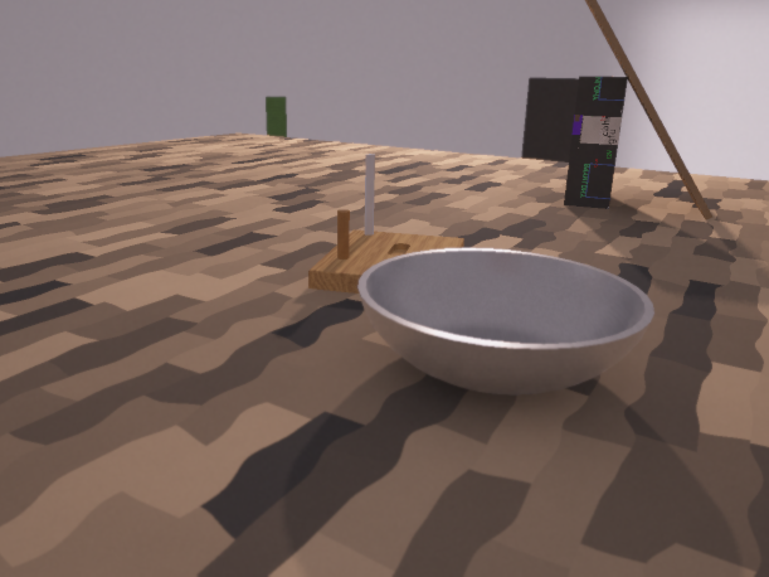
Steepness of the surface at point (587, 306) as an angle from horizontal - 54 deg
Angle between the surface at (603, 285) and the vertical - 16 deg
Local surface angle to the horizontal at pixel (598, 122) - 90 deg
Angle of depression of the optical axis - 20 deg
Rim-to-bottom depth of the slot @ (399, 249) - 0.4 centimeters
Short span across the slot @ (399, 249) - 1.0 centimeters
